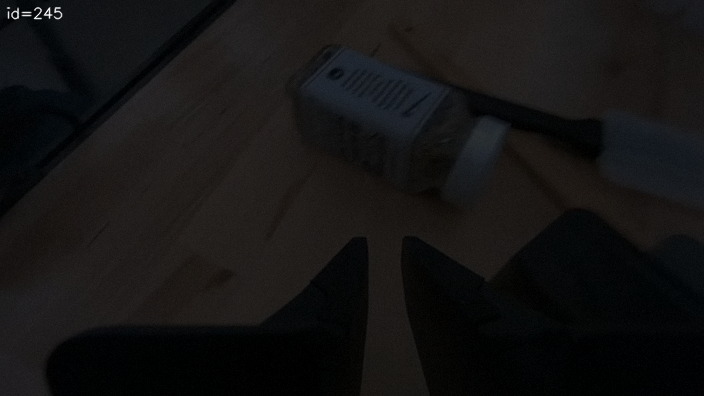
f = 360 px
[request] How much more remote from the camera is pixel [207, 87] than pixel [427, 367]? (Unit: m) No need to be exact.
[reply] approximately 0.16 meters
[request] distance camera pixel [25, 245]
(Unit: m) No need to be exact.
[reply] approximately 0.18 meters
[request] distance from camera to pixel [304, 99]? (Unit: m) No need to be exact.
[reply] approximately 0.18 meters
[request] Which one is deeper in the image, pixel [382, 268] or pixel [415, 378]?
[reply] pixel [382, 268]
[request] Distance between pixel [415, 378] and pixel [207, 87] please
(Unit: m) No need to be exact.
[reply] approximately 0.21 meters
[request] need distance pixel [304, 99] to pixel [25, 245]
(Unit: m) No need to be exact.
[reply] approximately 0.16 meters
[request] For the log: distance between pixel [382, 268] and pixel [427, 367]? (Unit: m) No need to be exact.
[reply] approximately 0.09 meters
